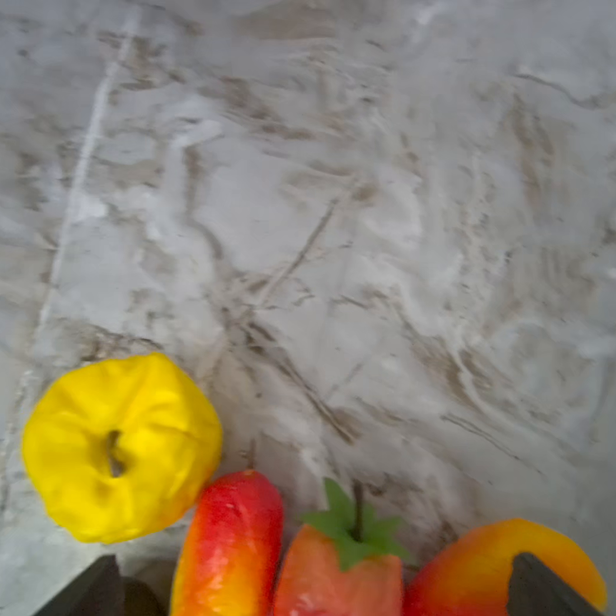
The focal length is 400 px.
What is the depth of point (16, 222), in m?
0.22
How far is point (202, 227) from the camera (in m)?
0.22
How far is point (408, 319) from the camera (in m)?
0.21
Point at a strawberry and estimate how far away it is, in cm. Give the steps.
Location: (339, 594)
Endpoints: (278, 583), (400, 612)
Span in pixels = sqrt((400 - 278)^2 + (612 - 583)^2) = 125 px
Actual span ≈ 4.5 cm
Distance = focal length * actual span / span in pixels = 400 * 4.5 / 125 = 14.4 cm
